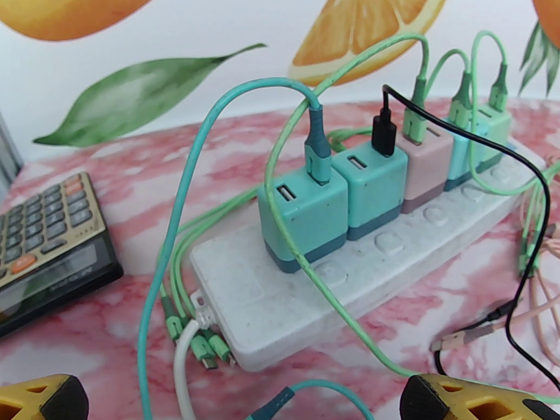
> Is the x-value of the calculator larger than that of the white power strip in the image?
No
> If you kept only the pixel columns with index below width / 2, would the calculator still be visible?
Yes
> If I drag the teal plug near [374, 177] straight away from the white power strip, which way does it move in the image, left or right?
Right
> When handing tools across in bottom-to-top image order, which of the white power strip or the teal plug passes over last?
The teal plug
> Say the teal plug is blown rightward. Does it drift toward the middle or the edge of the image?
The edge
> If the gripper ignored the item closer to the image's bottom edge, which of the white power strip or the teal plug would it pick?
The teal plug
